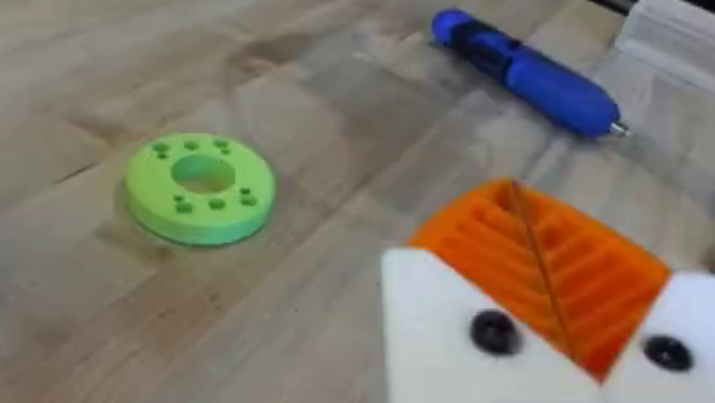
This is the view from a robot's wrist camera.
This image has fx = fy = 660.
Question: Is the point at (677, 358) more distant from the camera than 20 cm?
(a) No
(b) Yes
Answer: (a) No

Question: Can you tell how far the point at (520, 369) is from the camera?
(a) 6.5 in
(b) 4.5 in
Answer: (b) 4.5 in

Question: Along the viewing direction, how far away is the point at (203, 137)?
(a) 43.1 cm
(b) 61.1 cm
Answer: (a) 43.1 cm

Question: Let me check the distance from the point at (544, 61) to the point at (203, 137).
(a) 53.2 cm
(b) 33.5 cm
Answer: (b) 33.5 cm

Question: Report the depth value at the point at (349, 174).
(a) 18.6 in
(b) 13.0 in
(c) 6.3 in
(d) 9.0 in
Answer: (a) 18.6 in

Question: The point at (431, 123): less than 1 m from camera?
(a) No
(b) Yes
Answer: (b) Yes

